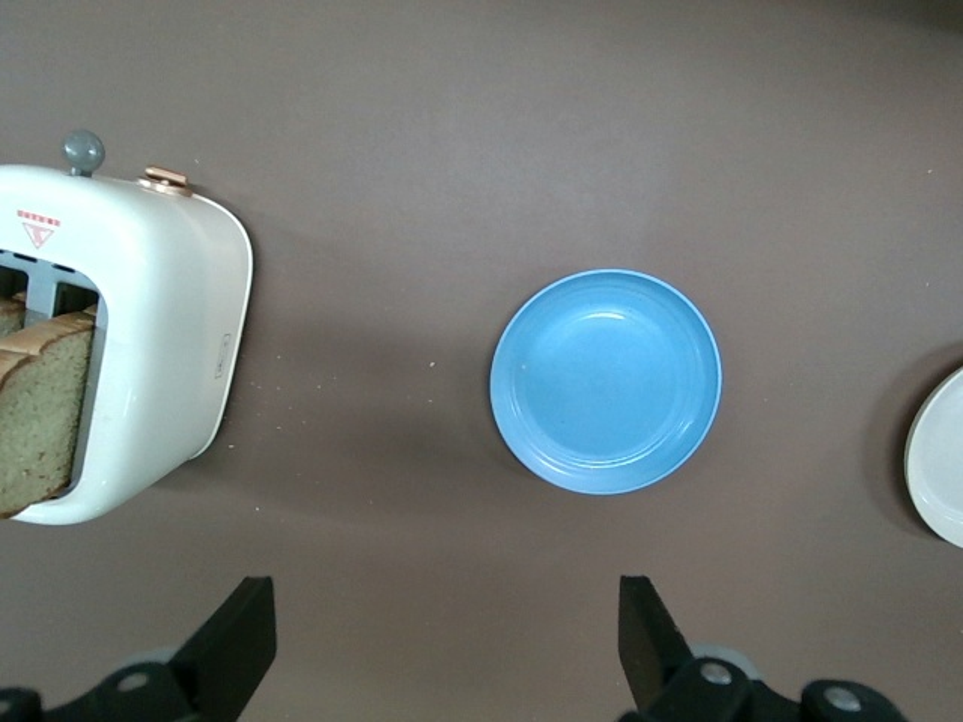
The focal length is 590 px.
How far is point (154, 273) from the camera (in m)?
0.352
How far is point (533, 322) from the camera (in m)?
0.506
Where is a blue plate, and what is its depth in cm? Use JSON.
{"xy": [607, 367], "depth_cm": 51.9}
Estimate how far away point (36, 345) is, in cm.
31.0
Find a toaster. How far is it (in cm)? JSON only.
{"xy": [145, 248], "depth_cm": 34.7}
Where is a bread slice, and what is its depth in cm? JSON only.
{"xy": [45, 357], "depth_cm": 31.5}
